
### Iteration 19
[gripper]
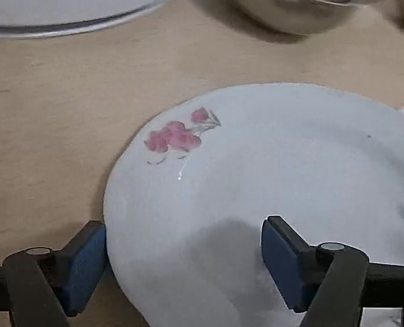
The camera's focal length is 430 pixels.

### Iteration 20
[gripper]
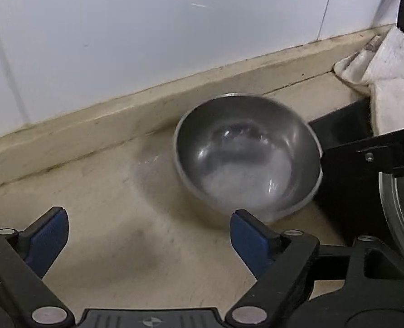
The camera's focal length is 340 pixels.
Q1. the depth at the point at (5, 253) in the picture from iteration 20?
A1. 8.3 cm.

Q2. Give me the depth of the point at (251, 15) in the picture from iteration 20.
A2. 28.9 cm.

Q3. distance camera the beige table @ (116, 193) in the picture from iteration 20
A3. 27.6 cm.

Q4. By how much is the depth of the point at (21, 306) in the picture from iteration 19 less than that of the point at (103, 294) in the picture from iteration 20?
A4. 14.9 cm.

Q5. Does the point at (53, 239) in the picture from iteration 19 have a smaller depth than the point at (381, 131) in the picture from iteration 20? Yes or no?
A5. Yes.

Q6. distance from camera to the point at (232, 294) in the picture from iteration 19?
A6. 14.5 cm.

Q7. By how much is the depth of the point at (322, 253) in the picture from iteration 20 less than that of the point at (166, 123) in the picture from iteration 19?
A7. 7.6 cm.

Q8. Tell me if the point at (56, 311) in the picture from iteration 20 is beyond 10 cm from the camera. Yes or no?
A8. No.

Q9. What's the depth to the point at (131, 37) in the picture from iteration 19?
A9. 25.3 cm.

